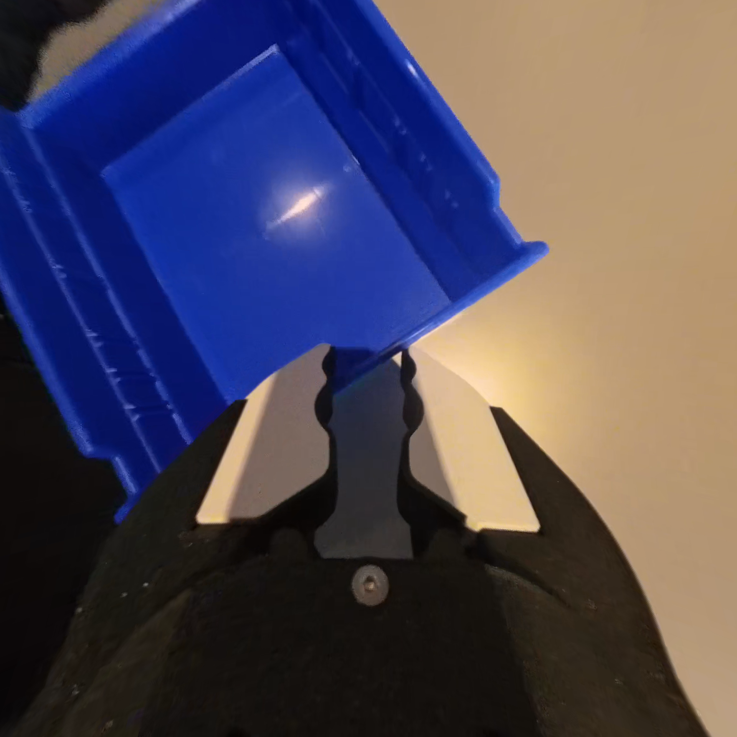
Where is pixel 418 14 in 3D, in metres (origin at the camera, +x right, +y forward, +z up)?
(0.039, 0.239, 0.273)

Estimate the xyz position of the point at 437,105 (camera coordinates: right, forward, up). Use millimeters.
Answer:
(30, 135, 114)

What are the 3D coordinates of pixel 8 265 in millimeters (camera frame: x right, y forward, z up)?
(-186, 160, 53)

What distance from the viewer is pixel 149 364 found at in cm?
20.1

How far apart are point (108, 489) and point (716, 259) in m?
0.449

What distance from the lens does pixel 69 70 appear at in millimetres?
277

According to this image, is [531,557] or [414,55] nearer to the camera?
[531,557]

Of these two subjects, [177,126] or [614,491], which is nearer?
[614,491]

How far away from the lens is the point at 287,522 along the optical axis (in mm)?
66

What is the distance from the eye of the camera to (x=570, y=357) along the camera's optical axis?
0.213m

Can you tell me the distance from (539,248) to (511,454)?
99 millimetres

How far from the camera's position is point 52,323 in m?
0.163

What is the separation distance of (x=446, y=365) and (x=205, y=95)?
29.2 cm

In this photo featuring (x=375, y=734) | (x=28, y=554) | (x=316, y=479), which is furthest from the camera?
(x=28, y=554)

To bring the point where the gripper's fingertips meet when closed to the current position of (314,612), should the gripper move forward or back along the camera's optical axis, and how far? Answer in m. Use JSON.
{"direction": "back", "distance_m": 0.098}

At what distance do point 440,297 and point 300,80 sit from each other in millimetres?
206

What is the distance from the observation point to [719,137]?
208mm

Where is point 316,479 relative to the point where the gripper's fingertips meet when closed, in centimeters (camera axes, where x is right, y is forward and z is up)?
(-1.1, -7.4, -3.5)

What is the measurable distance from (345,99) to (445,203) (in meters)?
0.119

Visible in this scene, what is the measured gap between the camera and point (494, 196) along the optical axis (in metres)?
0.134

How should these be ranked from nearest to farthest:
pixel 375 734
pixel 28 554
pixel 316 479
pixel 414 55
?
pixel 375 734 → pixel 316 479 → pixel 28 554 → pixel 414 55

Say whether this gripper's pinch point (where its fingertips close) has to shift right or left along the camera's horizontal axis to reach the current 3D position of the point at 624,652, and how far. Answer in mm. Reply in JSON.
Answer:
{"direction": "right", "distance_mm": 38}

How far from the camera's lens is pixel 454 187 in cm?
15.6

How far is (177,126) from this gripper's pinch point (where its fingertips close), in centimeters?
26.9

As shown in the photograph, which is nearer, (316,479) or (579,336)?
(316,479)

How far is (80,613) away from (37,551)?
218 mm

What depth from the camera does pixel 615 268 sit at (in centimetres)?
21.2
